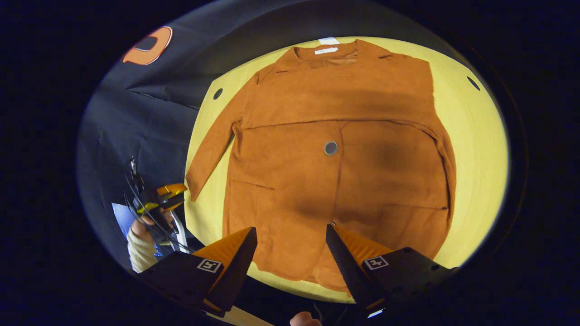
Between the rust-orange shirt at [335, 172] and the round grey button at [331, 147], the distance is 42 millimeters.
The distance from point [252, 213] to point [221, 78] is 645 millimeters.
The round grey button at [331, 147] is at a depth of 209 millimeters.
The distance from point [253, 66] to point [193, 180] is 506 millimeters.
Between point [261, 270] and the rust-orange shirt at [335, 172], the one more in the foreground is the rust-orange shirt at [335, 172].
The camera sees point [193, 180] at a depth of 443 millimeters.
